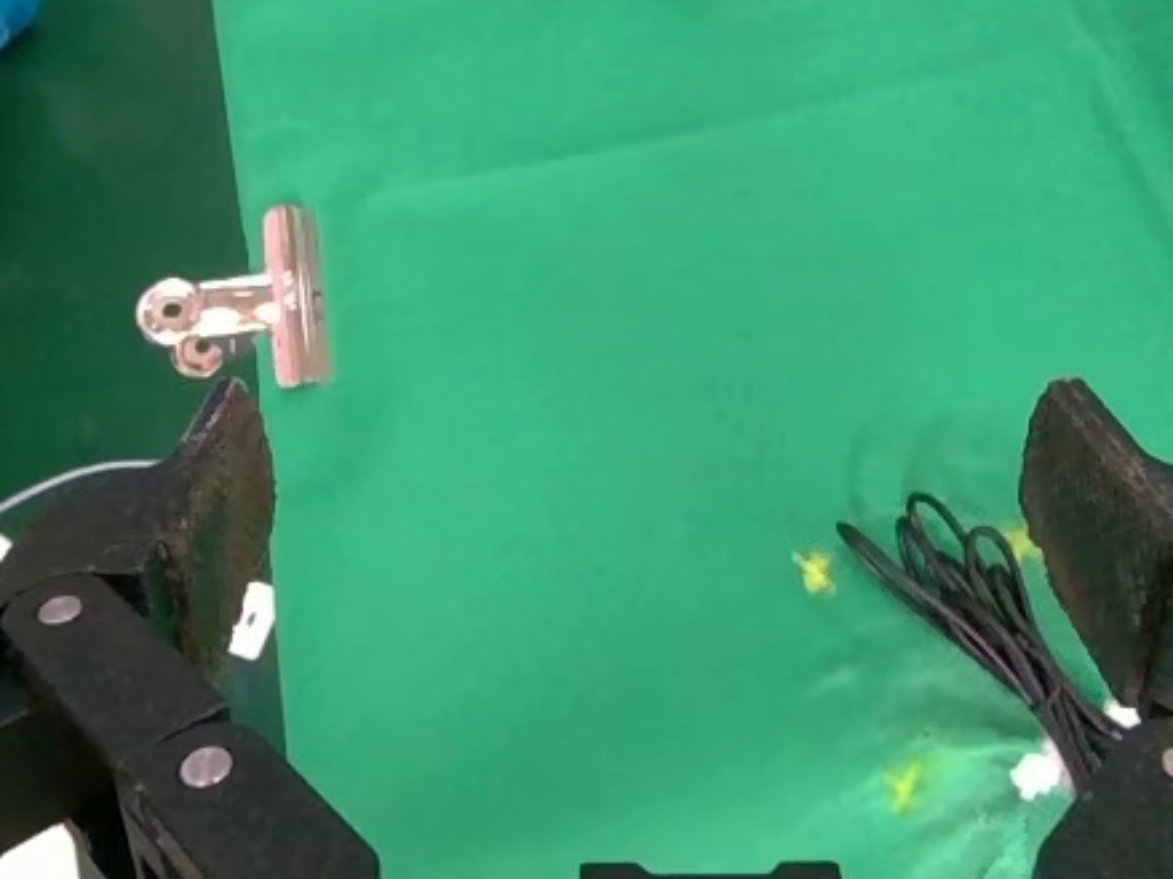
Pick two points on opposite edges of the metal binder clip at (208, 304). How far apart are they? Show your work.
Actual size ~ 6.9 cm
Edge pixels: (136, 313), (322, 292)
Size in the image = sqrt((322 - 136)**2 + (313 - 292)**2) = 187 px
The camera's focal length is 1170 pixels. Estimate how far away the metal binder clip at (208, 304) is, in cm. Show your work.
Depth = focal length * actual size / size in the image = 1170 * 6.9 / 187 = 43.2 cm
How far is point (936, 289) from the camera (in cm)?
40.3
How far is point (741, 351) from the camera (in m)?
0.40
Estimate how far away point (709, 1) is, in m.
0.46
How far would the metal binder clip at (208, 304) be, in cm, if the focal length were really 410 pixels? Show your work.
Depth = focal length * actual size / size in the image = 410 * 6.9 / 187 = 15.1 cm
